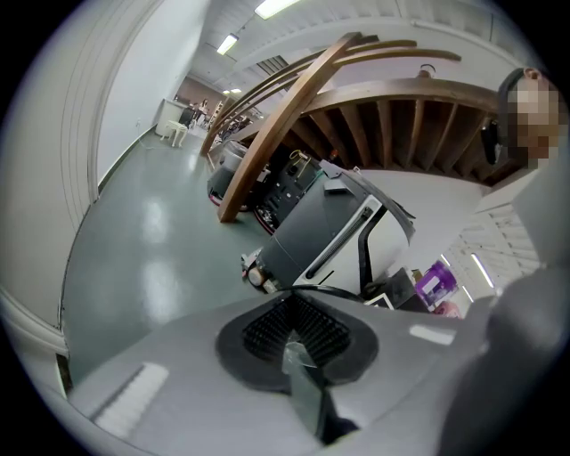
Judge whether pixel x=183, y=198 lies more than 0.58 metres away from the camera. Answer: yes
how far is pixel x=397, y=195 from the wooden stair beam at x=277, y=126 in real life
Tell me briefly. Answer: The distance is about 1.68 metres.
